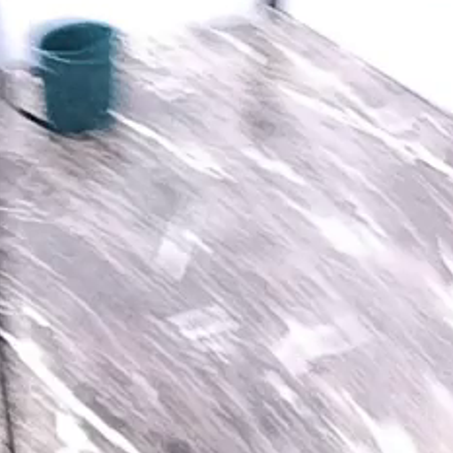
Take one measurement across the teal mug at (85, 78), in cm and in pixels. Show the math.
Physical size ~ 7.5 cm
Edge pixels: (33, 71), (114, 83)
Apparent size = sqrt((114 - 33)**2 + (83 - 71)**2) = 82 px
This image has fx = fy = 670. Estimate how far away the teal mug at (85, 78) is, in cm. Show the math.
Distance from the camera = focal length * physical size / apparent size = 670 * 7.5 / 82 = 61.3 cm
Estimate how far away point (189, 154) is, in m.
0.610
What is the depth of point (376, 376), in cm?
41.0
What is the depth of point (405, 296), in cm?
47.4
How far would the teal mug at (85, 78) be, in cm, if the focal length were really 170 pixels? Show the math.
Distance from the camera = focal length * physical size / apparent size = 170 * 7.5 / 82 = 15.5 cm
